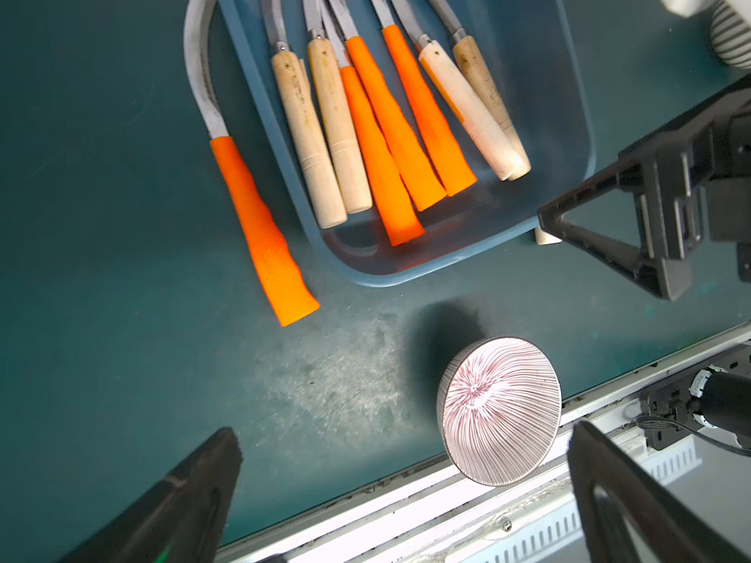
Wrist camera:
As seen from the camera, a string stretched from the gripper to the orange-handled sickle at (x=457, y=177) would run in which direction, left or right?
right
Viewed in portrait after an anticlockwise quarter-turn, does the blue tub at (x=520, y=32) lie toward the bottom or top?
top
